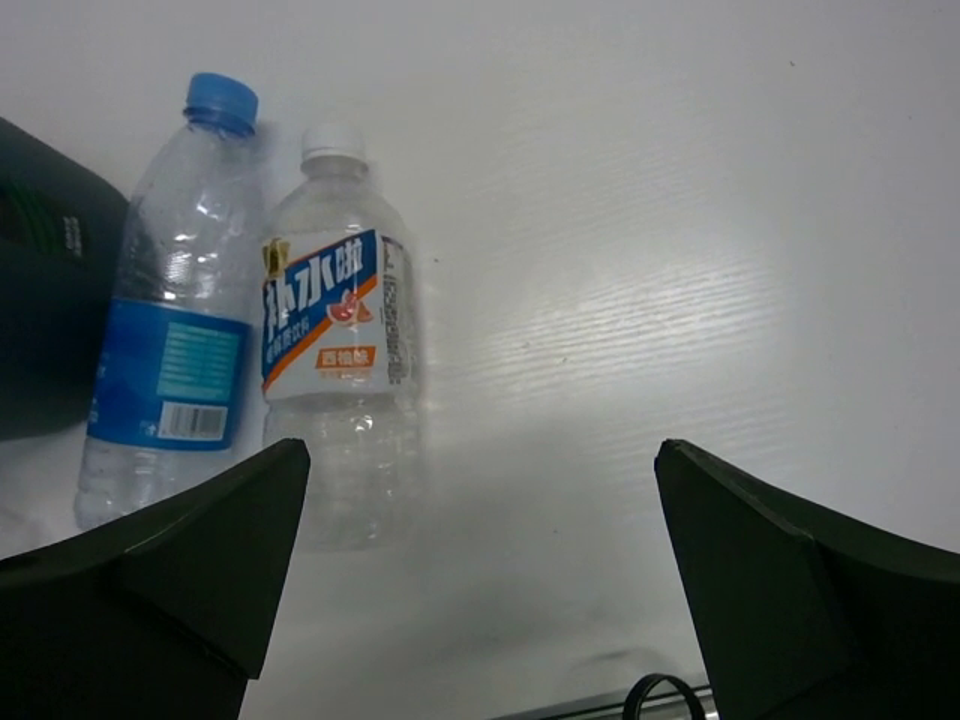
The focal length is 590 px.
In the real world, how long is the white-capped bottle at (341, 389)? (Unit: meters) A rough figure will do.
Roughly 0.20 m
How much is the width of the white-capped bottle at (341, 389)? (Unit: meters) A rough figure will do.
Roughly 0.07 m
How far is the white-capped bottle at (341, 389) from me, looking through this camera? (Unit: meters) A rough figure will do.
Roughly 0.25 m
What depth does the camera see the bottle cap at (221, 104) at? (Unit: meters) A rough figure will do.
Roughly 0.28 m
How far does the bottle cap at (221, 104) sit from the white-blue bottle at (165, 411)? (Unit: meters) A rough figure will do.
Roughly 0.15 m
